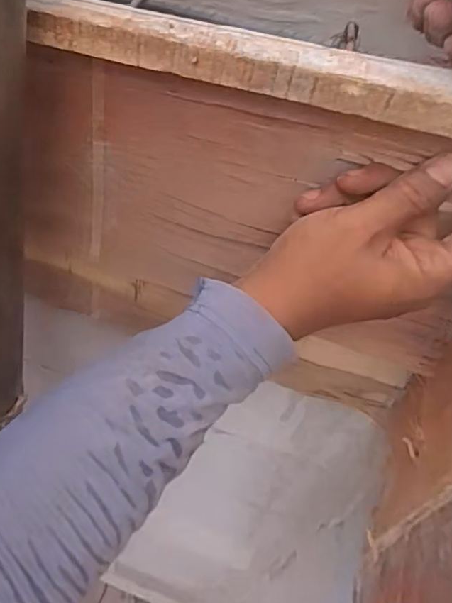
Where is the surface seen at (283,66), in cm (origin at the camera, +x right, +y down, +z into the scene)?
(2.8, -12.2, 25.2)

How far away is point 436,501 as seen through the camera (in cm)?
35.0

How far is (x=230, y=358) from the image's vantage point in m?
0.300

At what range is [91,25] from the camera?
0.837ft

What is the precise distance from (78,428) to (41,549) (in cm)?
5.7

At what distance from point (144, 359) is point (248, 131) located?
153 millimetres

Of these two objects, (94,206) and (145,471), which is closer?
(145,471)

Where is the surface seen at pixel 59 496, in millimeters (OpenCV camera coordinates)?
(-88, 95, 278)

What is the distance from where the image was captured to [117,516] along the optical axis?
0.941 feet

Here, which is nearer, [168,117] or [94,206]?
[168,117]

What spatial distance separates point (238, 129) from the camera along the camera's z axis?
31.5 cm

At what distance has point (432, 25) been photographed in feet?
0.884

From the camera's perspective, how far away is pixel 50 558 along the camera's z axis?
0.273 meters

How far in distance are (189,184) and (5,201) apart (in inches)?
4.91

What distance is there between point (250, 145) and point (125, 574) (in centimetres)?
164.8

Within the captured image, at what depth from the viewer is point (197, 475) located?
2.666 feet

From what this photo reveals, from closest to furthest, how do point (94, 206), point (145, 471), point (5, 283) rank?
point (145, 471) < point (5, 283) < point (94, 206)

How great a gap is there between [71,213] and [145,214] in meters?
0.069

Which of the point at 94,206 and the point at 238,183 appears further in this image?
the point at 94,206

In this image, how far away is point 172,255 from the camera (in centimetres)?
40.4

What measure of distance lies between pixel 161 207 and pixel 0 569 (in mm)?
234

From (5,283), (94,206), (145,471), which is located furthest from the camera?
(94,206)

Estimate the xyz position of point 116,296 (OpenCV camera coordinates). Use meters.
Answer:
(-0.103, -0.010, 0.463)
